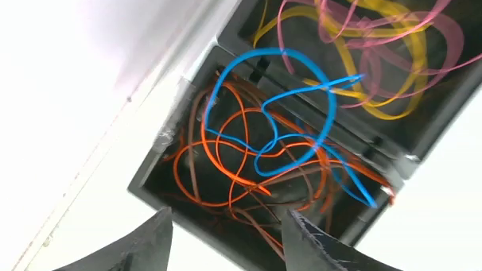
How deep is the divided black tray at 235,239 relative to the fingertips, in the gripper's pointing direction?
Something like 3.3cm.

